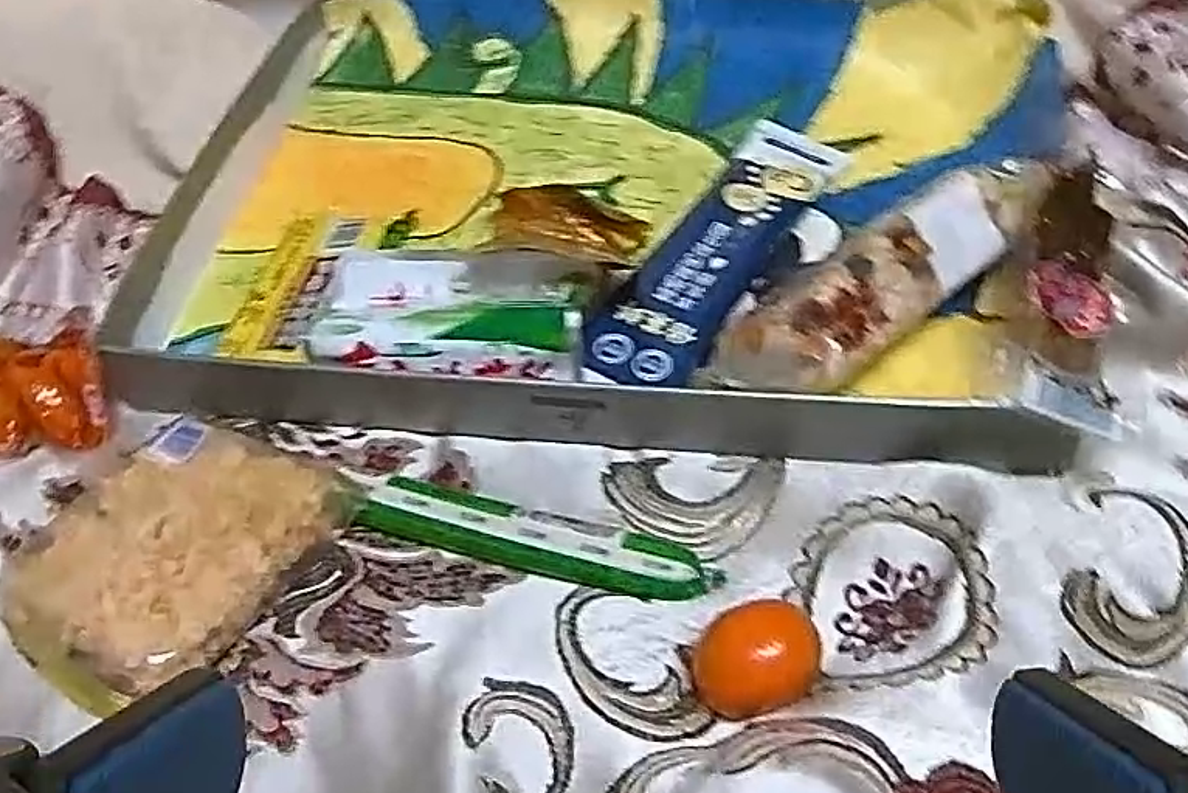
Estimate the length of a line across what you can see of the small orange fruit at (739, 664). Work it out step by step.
Actual size ≈ 3.4 cm
Edge pixels: (693, 680), (819, 637)
Apparent size = √((819 - 693)² + (680 - 637)²) = 133 px
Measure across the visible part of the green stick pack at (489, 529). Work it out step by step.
Actual size ≈ 11.7 cm
Edge pixels: (350, 497), (711, 582)
Apparent size = √((711 - 350)² + (582 - 497)²) = 371 px
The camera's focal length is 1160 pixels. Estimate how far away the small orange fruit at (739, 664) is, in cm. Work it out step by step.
Distance from the camera = focal length · actual size / apparent size = 1160 · 3.4 / 133 = 29.7 cm
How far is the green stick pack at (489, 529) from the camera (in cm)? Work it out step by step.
Distance from the camera = focal length · actual size / apparent size = 1160 · 11.7 / 371 = 36.6 cm
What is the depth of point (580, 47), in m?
0.535
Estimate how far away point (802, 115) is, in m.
0.500
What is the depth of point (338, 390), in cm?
39.0
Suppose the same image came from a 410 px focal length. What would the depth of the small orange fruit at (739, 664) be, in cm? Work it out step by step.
Distance from the camera = focal length · actual size / apparent size = 410 · 3.4 / 133 = 10.5 cm
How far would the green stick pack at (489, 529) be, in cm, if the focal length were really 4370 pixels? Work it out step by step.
Distance from the camera = focal length · actual size / apparent size = 4370 · 11.7 / 371 = 137.8 cm
